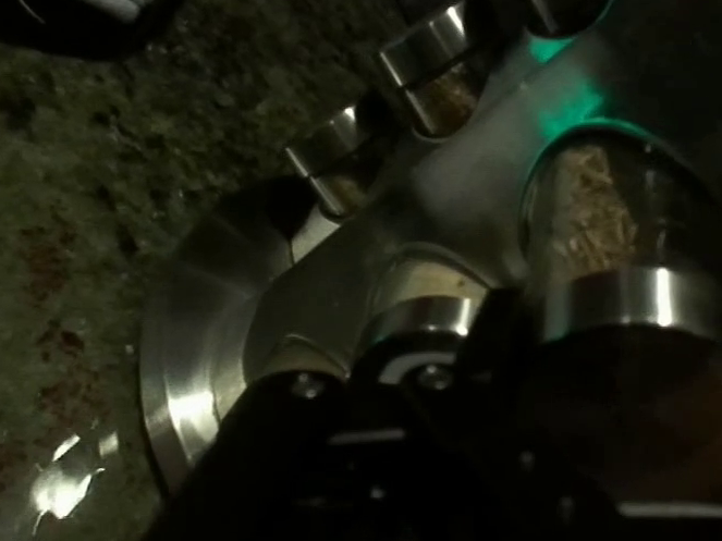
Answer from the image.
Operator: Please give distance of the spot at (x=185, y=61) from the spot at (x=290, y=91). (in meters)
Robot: 0.057 m
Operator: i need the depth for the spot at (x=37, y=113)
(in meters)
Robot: 0.314 m
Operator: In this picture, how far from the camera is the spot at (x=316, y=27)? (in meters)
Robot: 0.449 m
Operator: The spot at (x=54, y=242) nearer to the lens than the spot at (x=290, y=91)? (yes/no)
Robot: yes
